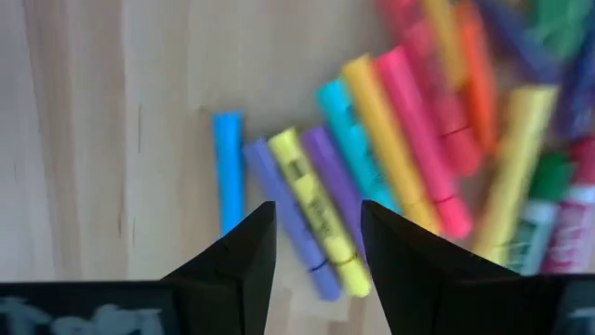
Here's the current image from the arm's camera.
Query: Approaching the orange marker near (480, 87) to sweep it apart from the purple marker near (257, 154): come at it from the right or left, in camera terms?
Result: Left
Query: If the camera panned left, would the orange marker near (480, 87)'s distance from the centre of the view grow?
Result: Yes
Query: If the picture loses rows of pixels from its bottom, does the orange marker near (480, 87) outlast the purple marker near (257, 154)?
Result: Yes
